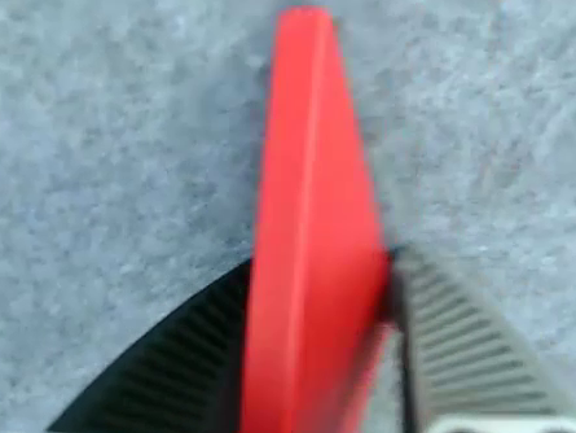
Q1. From the viewpoint of this shot, is the surface at (249, 90) under 3.8cm away? Write 1 for yes and 0 for no.
A1. 0

Q2. Let me know the depth of the surface at (417, 188). [cm] Roughly is fine.
A2. 10cm

Q3. What depth does the camera see the surface at (476, 371) at? [cm] Roughly is fine.
A3. 9cm

Q4. Distance of the surface at (95, 84) from the lens? [cm] Roughly is fine.
A4. 8cm

Q5. Which is the far one, the surface at (467, 397) or the surface at (57, 351)?
A5. The surface at (57, 351)

Q6. Does the gap between the lens and the surface at (84, 403) exceed 20cm? Write 1 for yes and 0 for no.
A6. 0

Q7. Quick check: how far is the surface at (95, 84) from the surface at (57, 351)? [cm] Roughly is fine.
A7. 5cm

Q8. In the actual world, the surface at (467, 397) is how far from the surface at (84, 403)? [cm] Roughly is fine.
A8. 5cm

